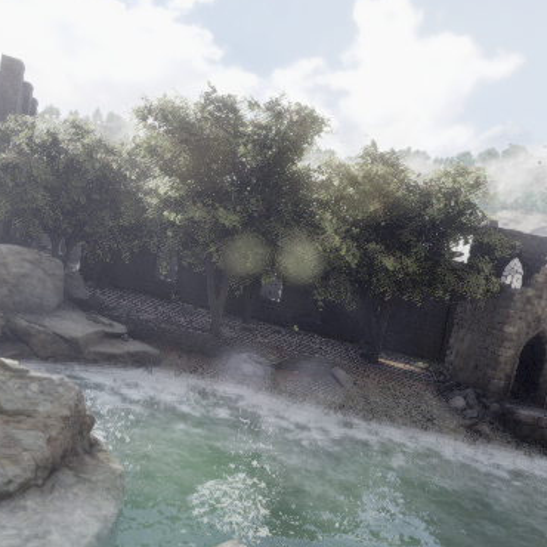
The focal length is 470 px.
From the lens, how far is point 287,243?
2220cm

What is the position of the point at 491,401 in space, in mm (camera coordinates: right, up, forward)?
(11518, -6823, 24452)

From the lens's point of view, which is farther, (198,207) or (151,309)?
(151,309)

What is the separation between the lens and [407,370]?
2668cm

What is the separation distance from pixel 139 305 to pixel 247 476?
16347 millimetres

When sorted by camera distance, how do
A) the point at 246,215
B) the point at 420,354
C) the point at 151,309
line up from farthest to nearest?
the point at 420,354, the point at 151,309, the point at 246,215

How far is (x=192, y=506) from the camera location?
12.0 meters

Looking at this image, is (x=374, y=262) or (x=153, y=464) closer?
(x=153, y=464)

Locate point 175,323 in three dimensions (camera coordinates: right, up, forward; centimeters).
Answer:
(-508, -265, 2437)

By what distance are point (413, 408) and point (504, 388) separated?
6156 millimetres

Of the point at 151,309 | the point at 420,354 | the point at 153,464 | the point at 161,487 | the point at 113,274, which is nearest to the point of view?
the point at 161,487

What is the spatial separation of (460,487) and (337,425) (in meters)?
4.94

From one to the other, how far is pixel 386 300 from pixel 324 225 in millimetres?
7499

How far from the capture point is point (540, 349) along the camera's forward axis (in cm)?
2919

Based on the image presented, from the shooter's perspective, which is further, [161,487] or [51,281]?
[51,281]

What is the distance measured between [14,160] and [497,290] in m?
24.3

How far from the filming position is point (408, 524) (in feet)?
43.8

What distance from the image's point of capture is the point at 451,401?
23878 millimetres

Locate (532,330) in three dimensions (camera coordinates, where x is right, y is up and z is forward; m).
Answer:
(13.65, -3.08, 24.66)

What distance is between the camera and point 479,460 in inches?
743

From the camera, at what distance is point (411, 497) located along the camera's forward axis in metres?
14.9

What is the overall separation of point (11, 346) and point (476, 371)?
23165mm

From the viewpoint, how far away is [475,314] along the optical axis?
2805 cm
